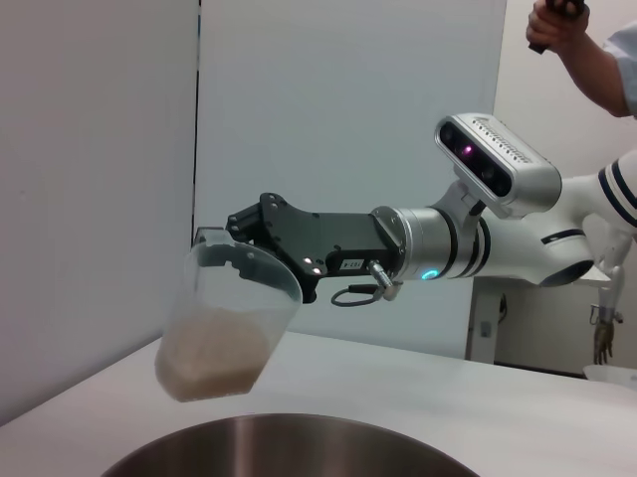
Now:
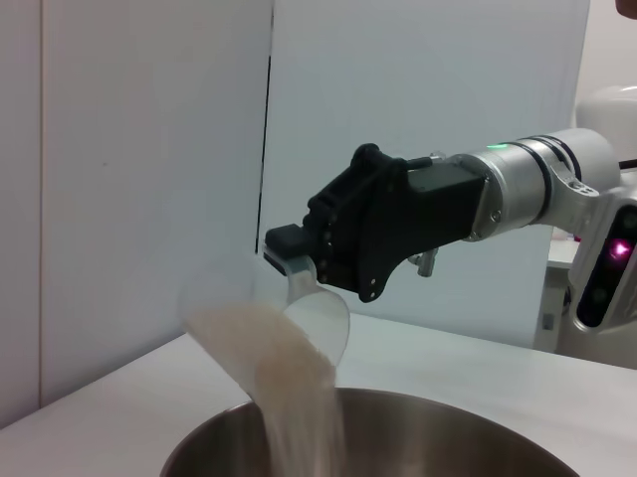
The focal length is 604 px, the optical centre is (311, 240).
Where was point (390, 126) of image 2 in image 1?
[320, 145]
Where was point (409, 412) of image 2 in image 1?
[329, 432]
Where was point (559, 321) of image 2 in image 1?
[496, 329]
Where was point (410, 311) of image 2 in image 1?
[345, 326]
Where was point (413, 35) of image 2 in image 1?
[339, 56]
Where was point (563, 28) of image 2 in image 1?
[480, 49]
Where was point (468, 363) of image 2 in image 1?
[400, 376]
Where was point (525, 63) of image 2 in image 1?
[445, 83]
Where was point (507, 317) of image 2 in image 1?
[437, 329]
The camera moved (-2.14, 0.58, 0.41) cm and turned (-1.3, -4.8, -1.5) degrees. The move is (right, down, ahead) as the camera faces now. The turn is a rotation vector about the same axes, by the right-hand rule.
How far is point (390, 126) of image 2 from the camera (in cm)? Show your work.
Match in image 1: (320, 145)
Lens distortion: small
Without the rotation = (320, 145) rotated by (1.3, 4.8, 1.5) degrees = (374, 131)
Parallax in x = 374 - 390 = -16 px
Pixels from centre = 374 - 311 = 63 px
Depth = (focal length * move right - pixels from centre * move ahead) / parallax = (604 * (-2.14) - 63 * 0.41) / (-16) = (-1292.56 - 25.83) / (-16) = -1318.39 / (-16) = 82.4 cm
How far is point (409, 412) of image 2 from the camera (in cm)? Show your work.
Match in image 1: (329, 432)
Lens distortion: small
Without the rotation = (329, 432) rotated by (1.3, 4.8, 1.5) degrees = (375, 419)
Parallax in x = 375 - 409 = -34 px
Pixels from centre = 375 - 311 = 64 px
Depth = (focal length * move right - pixels from centre * move ahead) / parallax = (604 * (-2.14) - 64 * 0.41) / (-34) = (-1292.56 - 26.24) / (-34) = -1318.8 / (-34) = 38.8 cm
